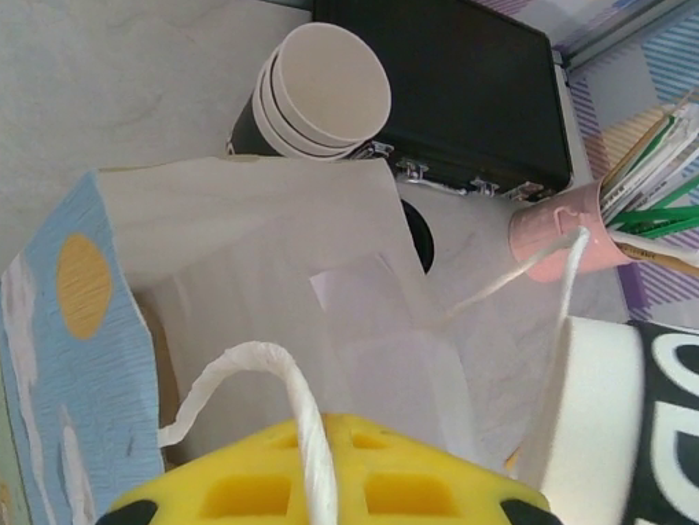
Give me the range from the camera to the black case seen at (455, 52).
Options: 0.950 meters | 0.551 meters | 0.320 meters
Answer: 0.551 meters
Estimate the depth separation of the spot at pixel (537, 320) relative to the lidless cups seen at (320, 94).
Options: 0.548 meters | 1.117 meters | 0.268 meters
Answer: 0.268 meters
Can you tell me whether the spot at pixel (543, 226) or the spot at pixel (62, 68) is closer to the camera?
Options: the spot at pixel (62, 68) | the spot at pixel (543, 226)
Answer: the spot at pixel (62, 68)
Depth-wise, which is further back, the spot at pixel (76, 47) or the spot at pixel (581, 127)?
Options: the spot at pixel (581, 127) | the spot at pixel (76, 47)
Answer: the spot at pixel (581, 127)
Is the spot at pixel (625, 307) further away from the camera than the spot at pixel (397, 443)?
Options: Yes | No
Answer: Yes
